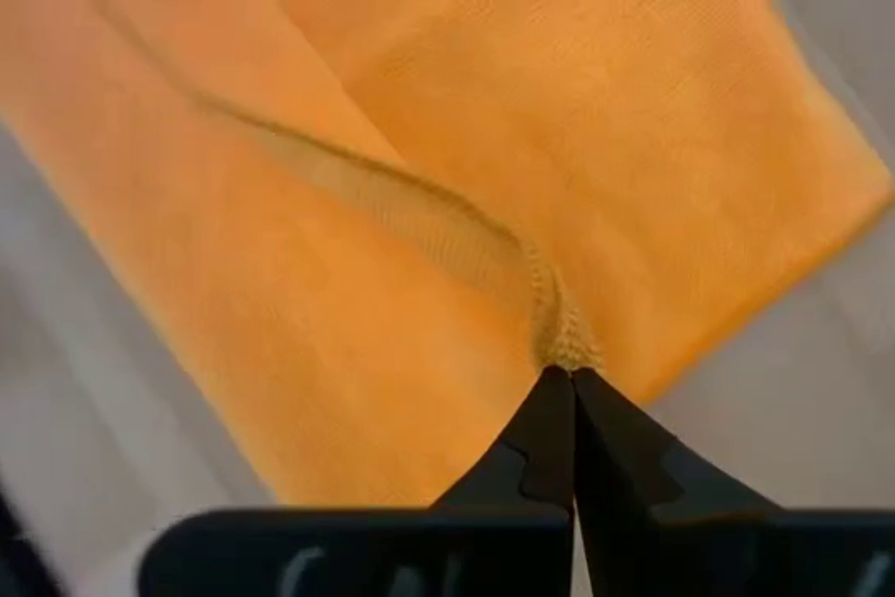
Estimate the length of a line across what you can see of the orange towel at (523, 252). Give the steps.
Real size ≈ 24.1 cm
Edges: (103, 252), (832, 252)
Apparent size = 832 - 103 = 729 px
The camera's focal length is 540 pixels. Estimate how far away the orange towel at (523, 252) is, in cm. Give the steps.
Distance from the camera = focal length × real size / apparent size = 540 × 24.1 / 729 = 17.9 cm
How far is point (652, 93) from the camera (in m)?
0.180
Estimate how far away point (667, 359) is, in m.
0.178
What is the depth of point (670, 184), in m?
0.179
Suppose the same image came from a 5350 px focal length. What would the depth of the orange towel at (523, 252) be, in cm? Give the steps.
Distance from the camera = focal length × real size / apparent size = 5350 × 24.1 / 729 = 176.9 cm
